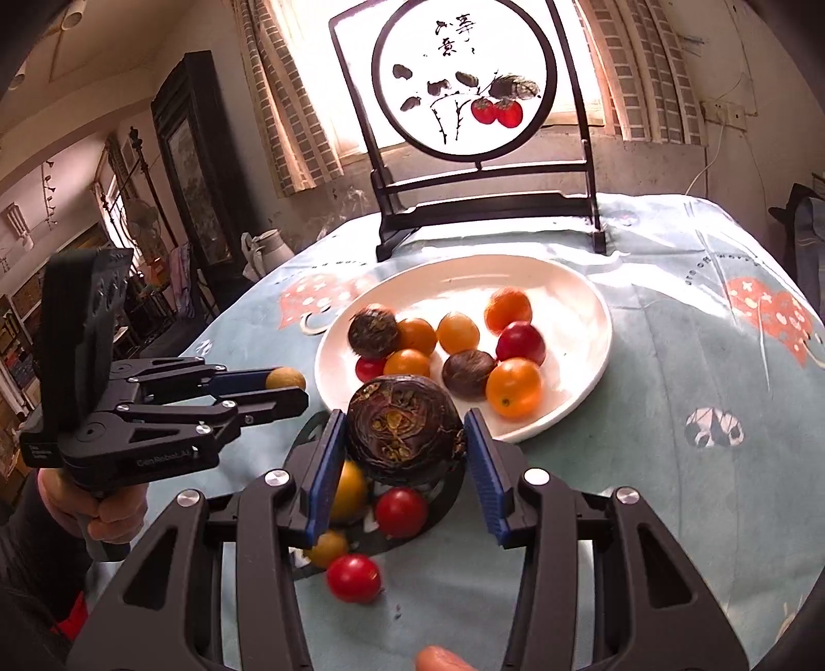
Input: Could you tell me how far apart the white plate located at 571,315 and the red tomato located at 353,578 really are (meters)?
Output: 0.262 meters.
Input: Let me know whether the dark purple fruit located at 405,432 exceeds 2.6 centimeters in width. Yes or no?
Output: Yes.
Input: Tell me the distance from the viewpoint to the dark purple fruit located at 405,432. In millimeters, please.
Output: 103 millimeters.
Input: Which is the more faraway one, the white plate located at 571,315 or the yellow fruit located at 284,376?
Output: The white plate.
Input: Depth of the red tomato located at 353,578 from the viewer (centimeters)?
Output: 12.6 centimeters.
